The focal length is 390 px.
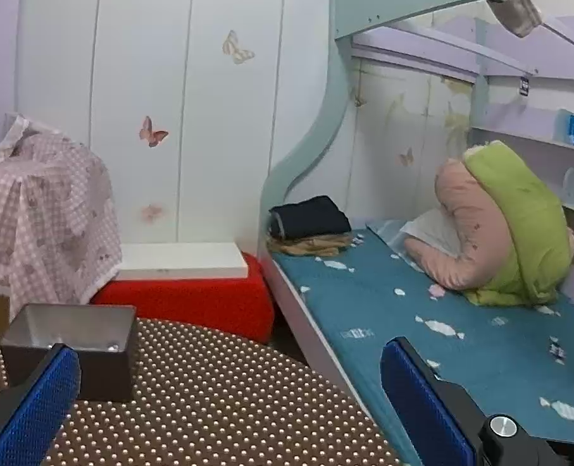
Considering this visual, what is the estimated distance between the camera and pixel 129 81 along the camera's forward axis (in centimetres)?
148.6

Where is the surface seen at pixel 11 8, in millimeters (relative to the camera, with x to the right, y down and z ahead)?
(-1112, -981, 1147)

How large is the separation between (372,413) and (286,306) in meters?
0.70

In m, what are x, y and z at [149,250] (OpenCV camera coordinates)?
(-0.597, 0.074, 1.637)

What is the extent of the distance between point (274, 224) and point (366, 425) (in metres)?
1.30

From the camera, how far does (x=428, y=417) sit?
0.278 ft

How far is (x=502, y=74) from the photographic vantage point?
5.791 feet

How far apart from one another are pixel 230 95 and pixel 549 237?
1.44 meters

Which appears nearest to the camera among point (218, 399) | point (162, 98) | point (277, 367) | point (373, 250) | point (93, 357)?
point (93, 357)

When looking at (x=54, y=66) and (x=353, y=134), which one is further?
(x=353, y=134)

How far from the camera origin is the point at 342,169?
1880 mm

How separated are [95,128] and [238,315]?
1.01 m

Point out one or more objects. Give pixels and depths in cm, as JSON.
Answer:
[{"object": "teal sheet", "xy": [486, 346], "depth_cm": 106.2}, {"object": "box", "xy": [107, 375], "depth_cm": 34.8}]

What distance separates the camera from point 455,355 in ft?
3.33

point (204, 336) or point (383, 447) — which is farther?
point (204, 336)

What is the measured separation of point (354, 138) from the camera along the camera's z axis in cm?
184.7

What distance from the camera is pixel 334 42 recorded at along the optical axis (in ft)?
5.40

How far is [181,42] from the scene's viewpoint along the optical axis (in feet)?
4.93
